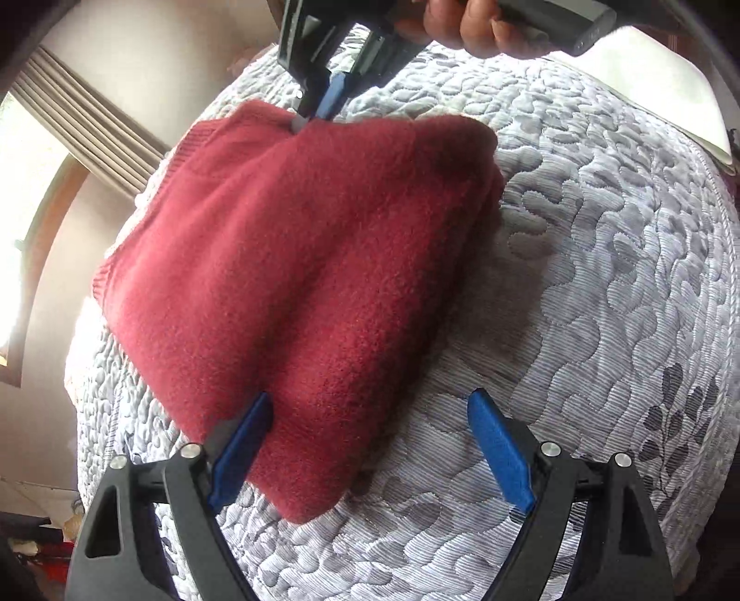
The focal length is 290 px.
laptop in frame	0
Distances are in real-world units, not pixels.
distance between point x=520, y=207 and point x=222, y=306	16.6 centimeters
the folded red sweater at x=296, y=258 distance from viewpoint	12.5 centimeters
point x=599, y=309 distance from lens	11.2 centimeters
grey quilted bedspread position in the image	x=601, y=287
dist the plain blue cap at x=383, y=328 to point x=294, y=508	no plain blue cap in this image
